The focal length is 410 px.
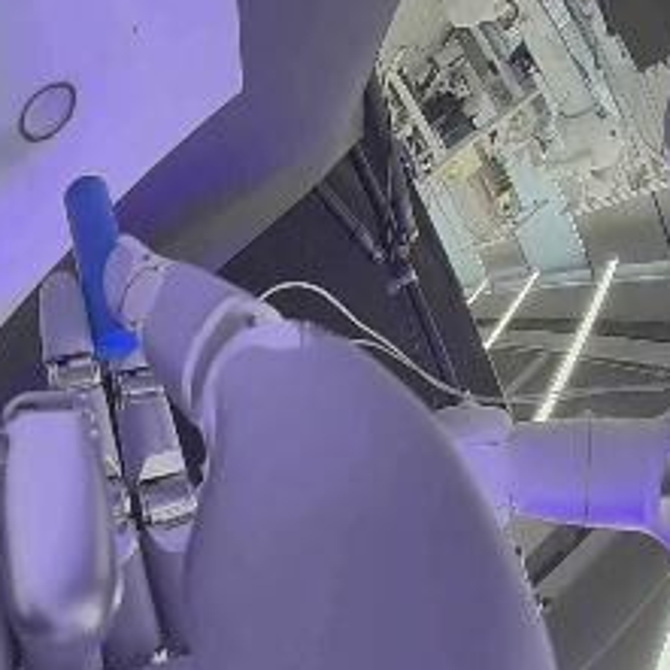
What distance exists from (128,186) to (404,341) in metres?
0.528

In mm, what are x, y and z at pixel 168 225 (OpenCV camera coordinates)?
(-128, -72, 301)

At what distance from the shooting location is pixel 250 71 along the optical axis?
0.212 m

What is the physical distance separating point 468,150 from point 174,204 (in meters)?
3.601

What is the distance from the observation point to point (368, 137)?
2.105 ft

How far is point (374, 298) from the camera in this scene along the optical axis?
2.190 ft

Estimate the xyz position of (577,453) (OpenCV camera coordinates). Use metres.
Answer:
(0.251, 0.086, 0.381)

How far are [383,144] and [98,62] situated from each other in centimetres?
54.3

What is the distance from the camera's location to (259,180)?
0.400 meters

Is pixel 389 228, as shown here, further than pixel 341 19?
Yes

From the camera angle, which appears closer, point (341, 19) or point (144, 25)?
point (144, 25)

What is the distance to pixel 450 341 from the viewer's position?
4.543ft

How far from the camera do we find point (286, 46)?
221mm

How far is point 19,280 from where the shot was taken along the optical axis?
0.562 feet

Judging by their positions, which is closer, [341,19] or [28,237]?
[28,237]

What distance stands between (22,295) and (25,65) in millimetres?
136

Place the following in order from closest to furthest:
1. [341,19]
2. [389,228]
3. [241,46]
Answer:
[241,46] < [341,19] < [389,228]

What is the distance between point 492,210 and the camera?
362.8cm

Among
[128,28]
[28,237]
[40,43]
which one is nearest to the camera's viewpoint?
[40,43]

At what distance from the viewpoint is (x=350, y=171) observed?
27.39 inches

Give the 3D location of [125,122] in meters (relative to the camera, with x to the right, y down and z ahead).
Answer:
(-0.087, -0.078, 0.156)

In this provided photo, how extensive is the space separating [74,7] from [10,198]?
2.73 inches

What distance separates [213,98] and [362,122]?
0.416 metres
